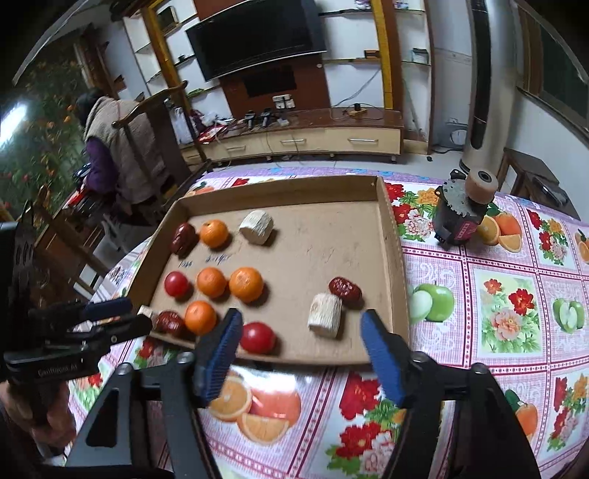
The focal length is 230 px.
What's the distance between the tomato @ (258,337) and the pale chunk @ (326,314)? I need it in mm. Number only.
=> 58
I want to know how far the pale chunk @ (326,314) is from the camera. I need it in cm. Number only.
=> 17.3
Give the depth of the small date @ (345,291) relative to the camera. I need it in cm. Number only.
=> 19.0
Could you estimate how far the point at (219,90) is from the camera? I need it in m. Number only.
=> 1.827
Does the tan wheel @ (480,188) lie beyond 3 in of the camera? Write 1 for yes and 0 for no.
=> 1
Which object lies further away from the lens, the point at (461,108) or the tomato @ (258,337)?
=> point at (461,108)
